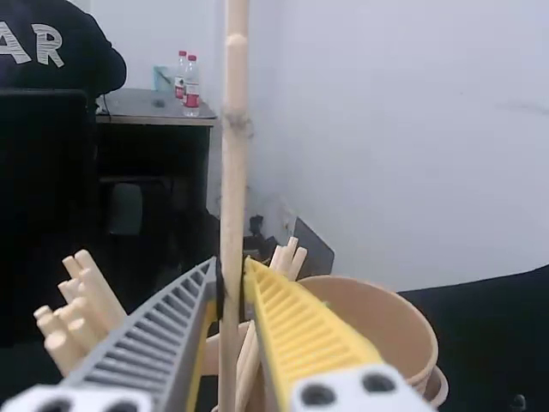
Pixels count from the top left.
### How far away from the viewer does pixel (375, 130) sit in centimetres? Round it. Reply in plain English.
It's 103 centimetres away.

### Work out how far pixel (479, 247) is from the camera's viewpoint. (in centimetres) Round it. Reply in plain English.
I'd say 77 centimetres.

### Report the depth value at pixel (439, 109). (in centimetres) Round it. Reply in plain English.
83 centimetres.

### the camera and pixel (321, 318) less than 6 centimetres apart?
No

### Is pixel (544, 184) nearer to the point the photo was taken from than pixel (343, 50)?
Yes

### What depth would a depth sensor at the camera report for pixel (502, 22) in centimetres? Round it. Reply in plain English.
Around 70 centimetres.

### Pixel (439, 109) to pixel (479, 247), how far in centimetres? Round it. Reply in plain English.
~30 centimetres

### What is the distance between pixel (502, 22) and pixel (375, 130), measured point to point in centimetres? Round it. Reply in plain English.
Around 39 centimetres, point to point.

